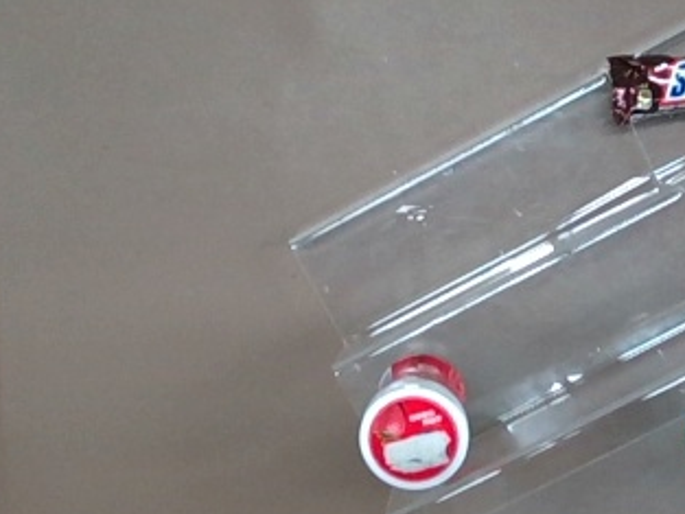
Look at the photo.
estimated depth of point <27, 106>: 60.9 cm
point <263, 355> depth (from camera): 60.1 cm
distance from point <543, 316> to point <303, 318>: 16.2 cm
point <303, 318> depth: 59.4 cm
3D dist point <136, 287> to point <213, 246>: 5.9 cm
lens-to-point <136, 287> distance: 60.9 cm
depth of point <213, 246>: 59.8 cm
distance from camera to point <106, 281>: 61.2 cm
